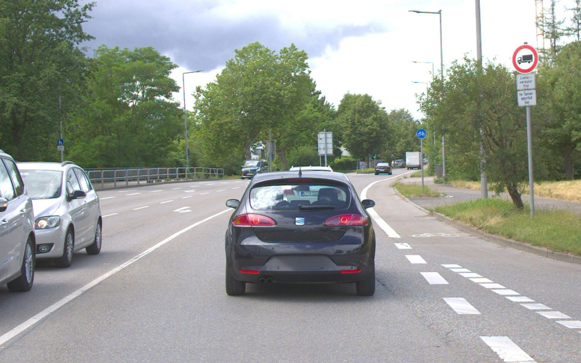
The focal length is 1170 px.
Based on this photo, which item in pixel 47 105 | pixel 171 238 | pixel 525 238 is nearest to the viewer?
pixel 525 238

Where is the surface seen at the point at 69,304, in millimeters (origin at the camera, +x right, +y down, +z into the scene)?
(-2407, 1334, 12796)

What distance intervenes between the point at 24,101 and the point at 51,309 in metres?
54.2

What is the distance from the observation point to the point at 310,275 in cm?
1244

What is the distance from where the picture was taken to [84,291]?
46.6 ft

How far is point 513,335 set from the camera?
10.7 m

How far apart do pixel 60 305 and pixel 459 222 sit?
1784 cm

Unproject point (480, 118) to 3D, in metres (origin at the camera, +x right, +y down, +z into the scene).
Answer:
(4.07, -1.35, 25.16)

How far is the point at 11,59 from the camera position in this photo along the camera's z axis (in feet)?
222

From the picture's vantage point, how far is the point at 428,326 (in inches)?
443

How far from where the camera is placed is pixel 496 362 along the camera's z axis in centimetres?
919

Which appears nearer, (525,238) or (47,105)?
(525,238)

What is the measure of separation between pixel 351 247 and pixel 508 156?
13.5 metres

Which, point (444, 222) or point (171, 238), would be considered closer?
point (171, 238)

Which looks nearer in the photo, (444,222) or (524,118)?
(524,118)

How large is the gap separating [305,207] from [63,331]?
11.5 ft

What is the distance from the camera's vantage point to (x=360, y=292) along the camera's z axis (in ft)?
42.5

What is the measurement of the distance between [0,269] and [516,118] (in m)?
16.6

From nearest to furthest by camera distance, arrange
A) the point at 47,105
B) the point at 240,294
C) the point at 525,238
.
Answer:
the point at 240,294, the point at 525,238, the point at 47,105

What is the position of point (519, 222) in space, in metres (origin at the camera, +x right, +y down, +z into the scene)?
(4.69, 0.84, 24.05)

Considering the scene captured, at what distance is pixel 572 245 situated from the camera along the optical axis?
18.7m

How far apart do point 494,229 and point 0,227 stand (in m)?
13.8

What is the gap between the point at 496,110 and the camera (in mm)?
25088
